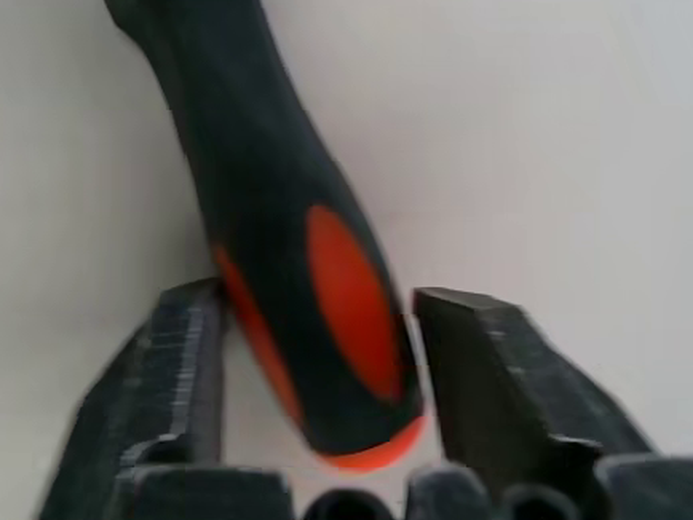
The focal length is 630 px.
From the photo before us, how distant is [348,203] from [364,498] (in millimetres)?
55

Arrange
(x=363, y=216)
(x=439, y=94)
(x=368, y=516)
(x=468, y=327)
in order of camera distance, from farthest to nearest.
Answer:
(x=439, y=94), (x=363, y=216), (x=468, y=327), (x=368, y=516)

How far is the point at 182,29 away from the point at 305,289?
0.150 ft

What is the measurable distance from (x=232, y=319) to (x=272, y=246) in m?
0.020

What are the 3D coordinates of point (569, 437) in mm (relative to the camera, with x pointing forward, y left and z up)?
(67, -23, -18)

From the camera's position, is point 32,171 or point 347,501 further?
point 32,171

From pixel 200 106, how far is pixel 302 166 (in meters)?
0.019

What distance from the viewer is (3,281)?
94 mm

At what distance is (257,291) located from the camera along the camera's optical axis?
10.0cm

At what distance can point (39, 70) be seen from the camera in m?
0.097

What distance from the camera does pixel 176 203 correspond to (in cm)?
10.6

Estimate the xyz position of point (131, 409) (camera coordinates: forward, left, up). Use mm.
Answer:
(66, 23, -16)

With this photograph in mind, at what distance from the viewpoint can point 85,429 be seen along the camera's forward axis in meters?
0.064

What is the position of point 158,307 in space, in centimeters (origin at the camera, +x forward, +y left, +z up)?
(9.3, 2.8, -0.7)

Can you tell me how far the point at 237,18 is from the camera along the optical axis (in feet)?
0.336

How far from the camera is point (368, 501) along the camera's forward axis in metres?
0.061

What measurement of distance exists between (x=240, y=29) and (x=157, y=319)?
49 millimetres

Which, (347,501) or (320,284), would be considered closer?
(347,501)

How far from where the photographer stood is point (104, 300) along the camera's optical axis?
9.9 centimetres

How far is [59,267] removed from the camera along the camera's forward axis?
3.80 inches

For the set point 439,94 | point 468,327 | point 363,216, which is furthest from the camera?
point 439,94
